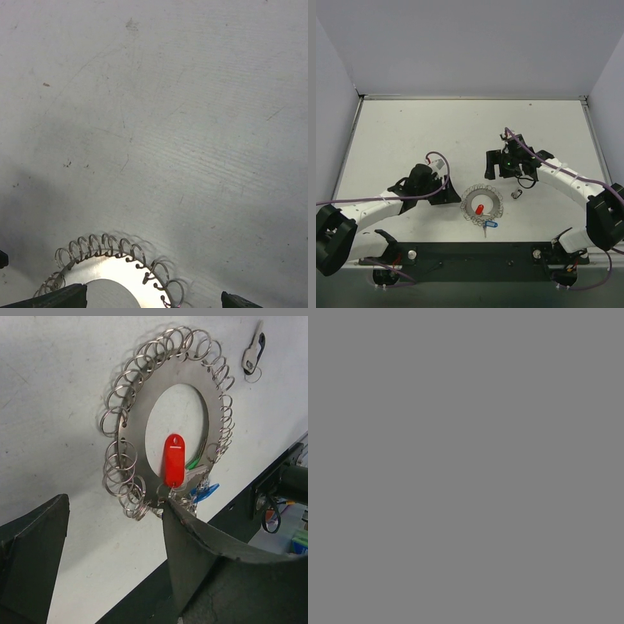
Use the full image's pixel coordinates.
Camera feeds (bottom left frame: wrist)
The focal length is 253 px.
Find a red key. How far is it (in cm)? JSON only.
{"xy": [174, 459], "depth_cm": 22.6}
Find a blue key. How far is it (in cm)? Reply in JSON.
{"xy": [205, 492], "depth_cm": 27.0}
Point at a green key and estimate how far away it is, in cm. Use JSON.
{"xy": [193, 464], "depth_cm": 25.6}
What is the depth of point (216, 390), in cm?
25.2
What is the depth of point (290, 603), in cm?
3.9
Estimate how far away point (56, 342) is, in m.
0.139
